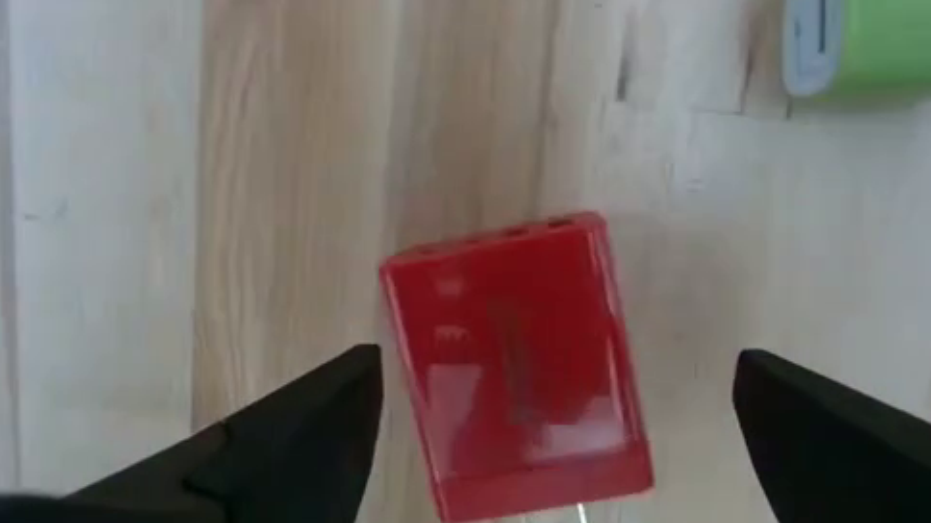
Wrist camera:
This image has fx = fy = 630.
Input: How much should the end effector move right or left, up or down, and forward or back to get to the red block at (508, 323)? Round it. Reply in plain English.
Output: It needs 1 centimeter left, 1 centimeter up and 0 centimeters forward.
